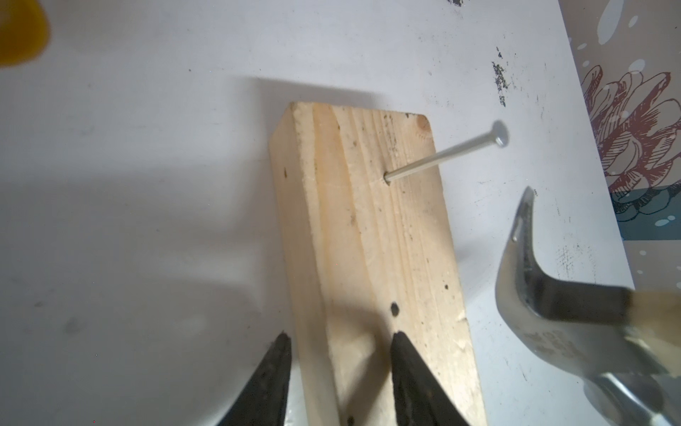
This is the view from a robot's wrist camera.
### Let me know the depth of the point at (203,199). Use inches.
Roughly 4.1 inches from the viewpoint.

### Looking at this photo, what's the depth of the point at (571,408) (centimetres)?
It's 24.3 centimetres away.

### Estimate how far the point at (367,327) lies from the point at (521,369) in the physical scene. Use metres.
Roughly 0.210 metres.

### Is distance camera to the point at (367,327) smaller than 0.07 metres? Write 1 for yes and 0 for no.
0

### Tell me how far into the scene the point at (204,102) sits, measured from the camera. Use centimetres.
That's 11.1 centimetres.

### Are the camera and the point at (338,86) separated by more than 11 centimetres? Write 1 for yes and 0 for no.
1

